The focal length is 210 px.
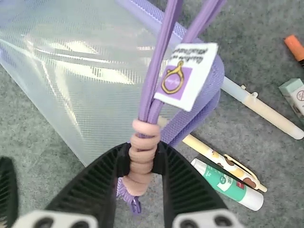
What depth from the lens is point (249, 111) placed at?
0.23 m

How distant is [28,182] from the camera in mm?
257

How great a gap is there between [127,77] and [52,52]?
0.282 feet

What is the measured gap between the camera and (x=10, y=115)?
0.811ft

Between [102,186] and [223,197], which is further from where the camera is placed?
[223,197]

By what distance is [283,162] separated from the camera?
23.2cm

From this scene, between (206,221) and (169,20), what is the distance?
0.09 metres

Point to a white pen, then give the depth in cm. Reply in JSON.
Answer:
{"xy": [261, 106], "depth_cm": 21.5}

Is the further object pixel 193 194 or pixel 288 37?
pixel 288 37

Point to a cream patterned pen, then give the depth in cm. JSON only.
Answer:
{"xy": [216, 156], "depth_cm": 22.7}

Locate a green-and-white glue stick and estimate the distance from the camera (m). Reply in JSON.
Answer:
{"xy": [228, 183], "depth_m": 0.222}

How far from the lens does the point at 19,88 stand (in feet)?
0.80

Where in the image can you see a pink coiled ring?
[143, 138]

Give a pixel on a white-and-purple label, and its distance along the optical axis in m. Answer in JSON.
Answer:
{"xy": [186, 68], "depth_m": 0.094}

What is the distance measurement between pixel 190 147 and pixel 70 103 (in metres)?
0.14

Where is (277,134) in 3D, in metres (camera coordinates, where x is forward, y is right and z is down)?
(0.228, 0.128, 0.022)

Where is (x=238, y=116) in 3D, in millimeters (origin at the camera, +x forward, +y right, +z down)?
(229, 87, 2)

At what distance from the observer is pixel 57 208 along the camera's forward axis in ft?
0.25

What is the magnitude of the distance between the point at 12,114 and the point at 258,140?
0.28m

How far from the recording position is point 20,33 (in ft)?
0.77

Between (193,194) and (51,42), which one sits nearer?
(193,194)

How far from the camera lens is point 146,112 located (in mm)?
113
